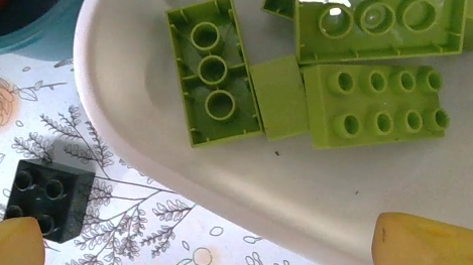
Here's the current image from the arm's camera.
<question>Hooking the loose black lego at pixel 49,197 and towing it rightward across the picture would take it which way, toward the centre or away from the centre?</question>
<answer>toward the centre</answer>
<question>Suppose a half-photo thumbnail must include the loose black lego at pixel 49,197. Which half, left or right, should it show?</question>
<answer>left</answer>
